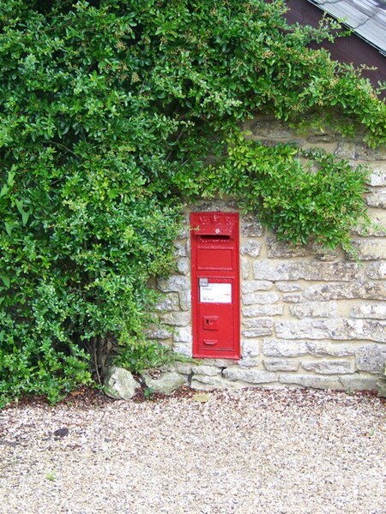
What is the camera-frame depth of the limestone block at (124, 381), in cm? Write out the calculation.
Edges: (103, 384), (140, 384)
Physical size parallel to the image plane: about 27.1 cm
Size in the image = 140 - 103 = 37 px
Focal length: about 760 px
Depth = focal length * physical size / size in the image = 760 * 27.1 / 37 = 556.6 cm
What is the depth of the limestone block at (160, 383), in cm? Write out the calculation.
Edges: (143, 382), (186, 380)
Physical size parallel to the image plane: about 33.0 cm
Size in the image = sqrt((186 - 143)^2 + (382 - 380)^2) = 43 px
Depth = focal length * physical size / size in the image = 760 * 33.0 / 43 = 583.3 cm
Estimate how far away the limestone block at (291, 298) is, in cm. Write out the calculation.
Edges: (282, 298), (302, 298)
Physical size parallel to the image plane: about 15.0 cm
Size in the image = 302 - 282 = 20 px
Depth = focal length * physical size / size in the image = 760 * 15.0 / 20 = 570.0 cm
